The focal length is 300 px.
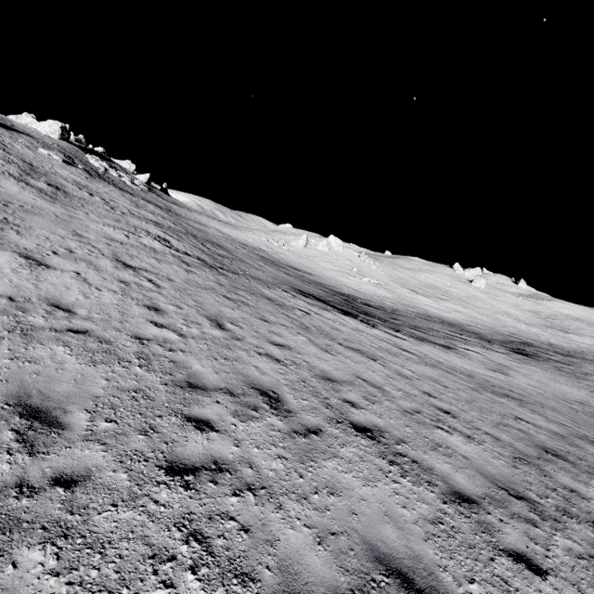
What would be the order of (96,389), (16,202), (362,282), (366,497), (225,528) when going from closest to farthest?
(225,528), (366,497), (96,389), (16,202), (362,282)

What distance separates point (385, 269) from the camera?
57125 mm

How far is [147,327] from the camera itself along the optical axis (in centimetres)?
814

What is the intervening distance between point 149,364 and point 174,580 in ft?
14.0

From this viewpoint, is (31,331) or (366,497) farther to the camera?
(31,331)

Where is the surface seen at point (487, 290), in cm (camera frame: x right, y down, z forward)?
(4957, -157, 7719)

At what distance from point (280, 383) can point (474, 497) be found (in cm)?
467

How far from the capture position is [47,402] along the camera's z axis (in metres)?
4.72

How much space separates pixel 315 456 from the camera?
555cm

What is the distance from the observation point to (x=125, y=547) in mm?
3244

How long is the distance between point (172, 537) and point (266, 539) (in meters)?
1.16

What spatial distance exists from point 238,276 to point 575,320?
8524cm

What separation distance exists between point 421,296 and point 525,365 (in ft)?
89.1

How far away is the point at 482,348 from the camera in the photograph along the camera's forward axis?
24.3 metres

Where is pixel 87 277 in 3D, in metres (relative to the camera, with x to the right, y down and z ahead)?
(-6.96, -0.66, 9.88)

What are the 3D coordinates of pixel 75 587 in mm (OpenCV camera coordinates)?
(-2101, 2752, 2818)

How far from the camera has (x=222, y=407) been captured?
600 cm

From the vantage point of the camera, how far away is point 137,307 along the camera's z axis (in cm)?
905

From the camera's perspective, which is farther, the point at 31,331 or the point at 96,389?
the point at 31,331

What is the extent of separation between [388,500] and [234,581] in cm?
293

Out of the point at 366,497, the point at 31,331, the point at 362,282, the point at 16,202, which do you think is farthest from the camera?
the point at 362,282

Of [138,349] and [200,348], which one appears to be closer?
[138,349]

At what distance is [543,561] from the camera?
4.94 meters
